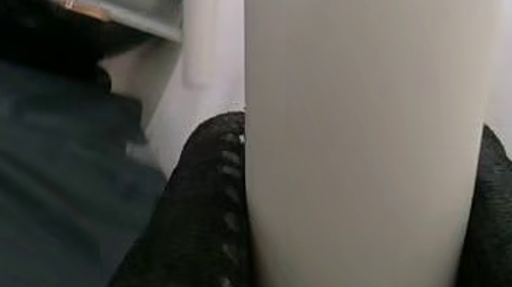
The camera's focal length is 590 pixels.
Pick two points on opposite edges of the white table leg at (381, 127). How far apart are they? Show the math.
Real span ≈ 2.6 cm
Endpoints: (247, 127), (482, 127)
Apparent span = 482 − 247 = 235 px
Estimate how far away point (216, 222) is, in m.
0.06
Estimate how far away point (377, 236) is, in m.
0.06
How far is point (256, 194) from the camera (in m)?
0.07
